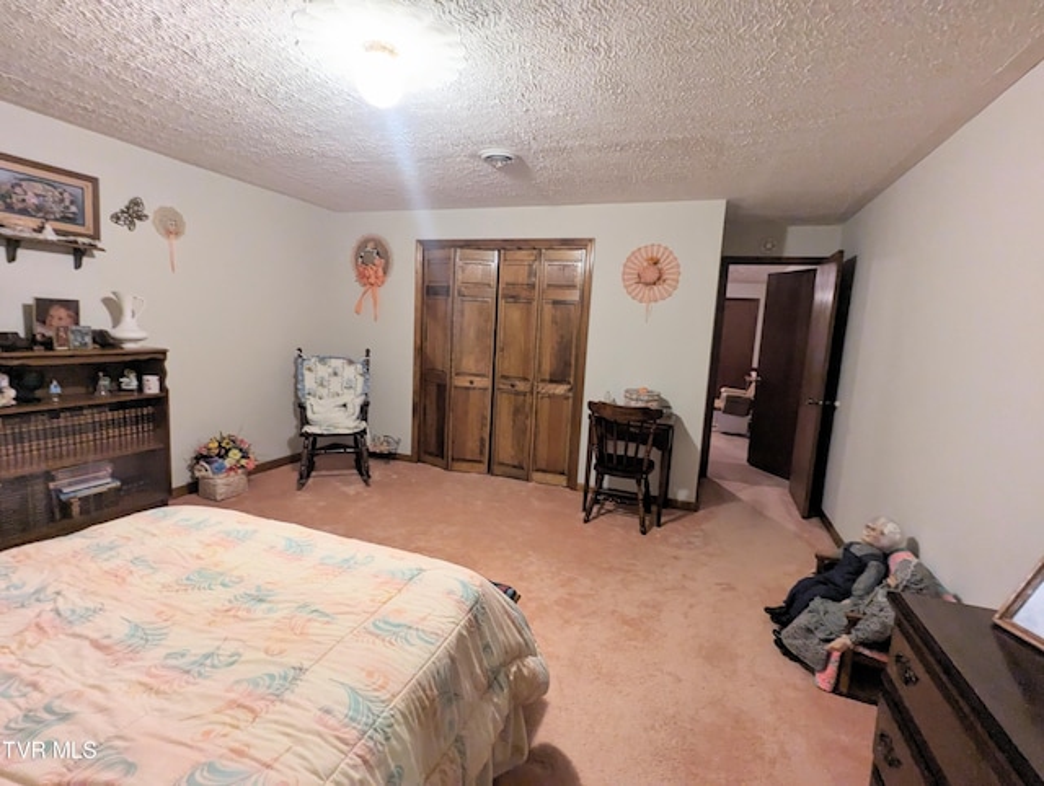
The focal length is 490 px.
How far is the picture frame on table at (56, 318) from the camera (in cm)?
269.7
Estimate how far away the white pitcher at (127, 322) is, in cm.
294.5
